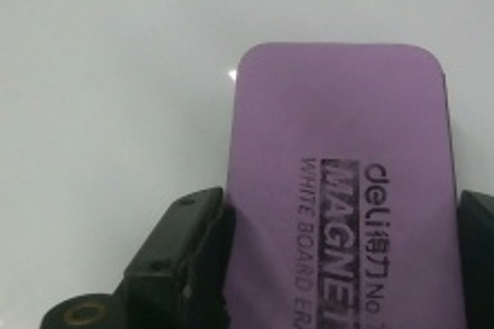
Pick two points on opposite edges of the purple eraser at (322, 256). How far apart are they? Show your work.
True span: about 4.0 cm
Opposite edges: (232, 256), (457, 256)
Span in the image = 457 - 232 = 225 px
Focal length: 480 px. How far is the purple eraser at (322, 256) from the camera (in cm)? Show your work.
Depth = focal length * true span / span in the image = 480 * 4.0 / 225 = 8.5 cm
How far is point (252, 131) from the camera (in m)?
0.094
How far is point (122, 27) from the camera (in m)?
0.155
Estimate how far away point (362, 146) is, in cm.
9.3
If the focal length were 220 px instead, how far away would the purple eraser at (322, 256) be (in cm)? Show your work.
Depth = focal length * true span / span in the image = 220 * 4.0 / 225 = 3.9 cm
